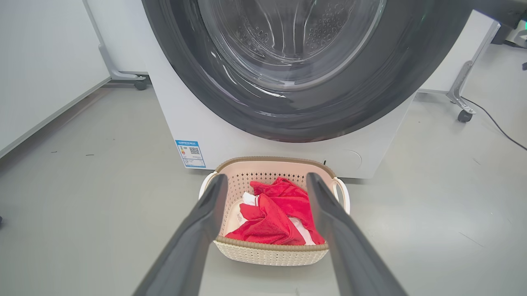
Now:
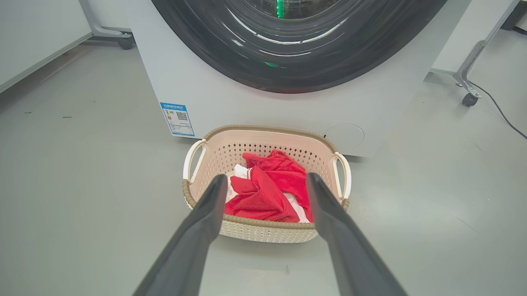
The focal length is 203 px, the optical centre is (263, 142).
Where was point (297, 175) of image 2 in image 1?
[301, 200]
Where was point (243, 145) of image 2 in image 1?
[250, 174]
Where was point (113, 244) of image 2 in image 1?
[134, 273]
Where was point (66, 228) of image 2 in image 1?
[91, 259]
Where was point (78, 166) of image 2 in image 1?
[101, 200]
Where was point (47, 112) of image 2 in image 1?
[73, 151]
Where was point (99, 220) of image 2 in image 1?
[121, 250]
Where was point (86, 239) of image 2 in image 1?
[110, 268]
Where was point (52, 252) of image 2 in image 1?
[79, 282]
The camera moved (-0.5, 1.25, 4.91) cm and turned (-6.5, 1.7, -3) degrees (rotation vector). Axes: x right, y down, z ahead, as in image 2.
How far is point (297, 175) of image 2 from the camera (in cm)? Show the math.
In image 1: (301, 200)
Lens distortion: small
Without the rotation = (301, 200) rotated by (6.5, -1.7, 3) degrees = (292, 177)
Shift in x = 292 − 297 = -5 px, too small to triangulate
Estimated depth ≈ 41.0 cm
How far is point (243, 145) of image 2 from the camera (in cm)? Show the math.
In image 1: (250, 174)
Lens distortion: small
Without the rotation = (250, 174) rotated by (6.5, -1.7, 3) degrees = (243, 150)
Shift in y = 150 − 145 = 5 px, too small to triangulate
Estimated depth ≈ 44.1 cm
